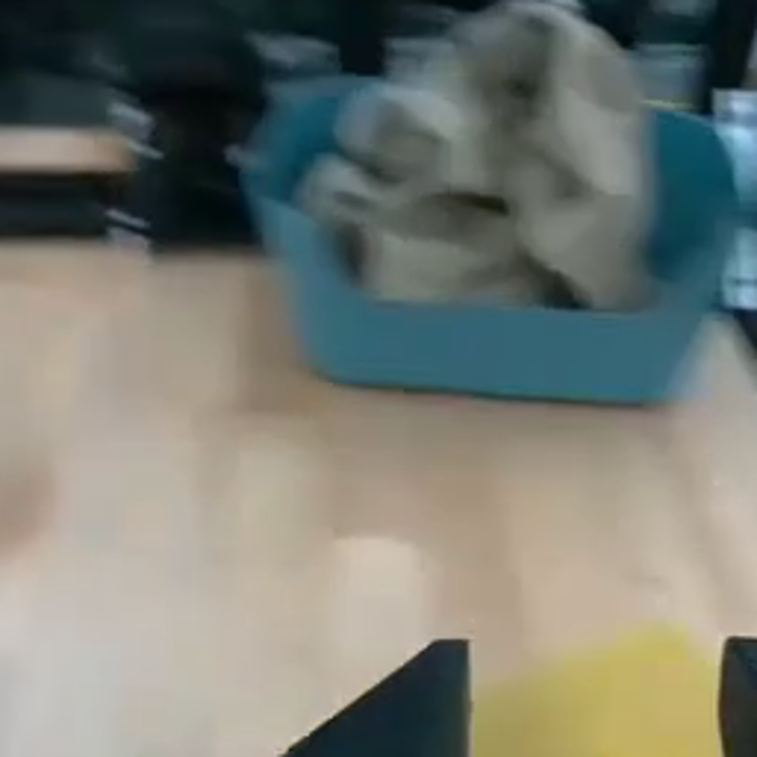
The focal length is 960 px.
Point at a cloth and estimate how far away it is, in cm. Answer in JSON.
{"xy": [481, 201], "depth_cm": 51.3}
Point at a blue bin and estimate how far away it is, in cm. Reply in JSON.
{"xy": [513, 351], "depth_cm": 54.3}
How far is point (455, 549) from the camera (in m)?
0.49
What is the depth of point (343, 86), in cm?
59.2
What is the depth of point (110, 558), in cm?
46.9
